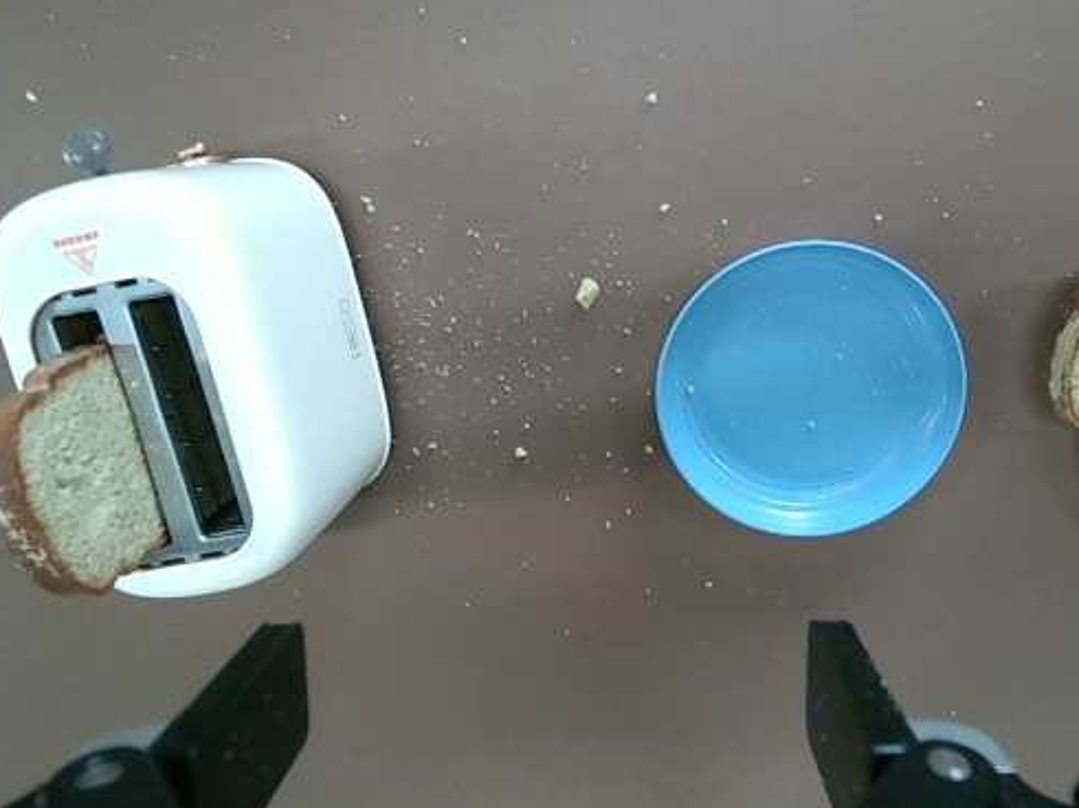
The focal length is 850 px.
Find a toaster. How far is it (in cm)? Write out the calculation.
Pixel: (207, 264)
Edges: (138, 172), (258, 579)
Size in pixels = sqrt((258 - 138)^2 + (579 - 172)^2) = 424 px
True size ≈ 21.3 cm
Distance from the camera = focal length * true size / size in pixels = 850 * 21.3 / 424 = 42.7 cm
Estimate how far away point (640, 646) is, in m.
0.61
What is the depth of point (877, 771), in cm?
10.9
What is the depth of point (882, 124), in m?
0.53
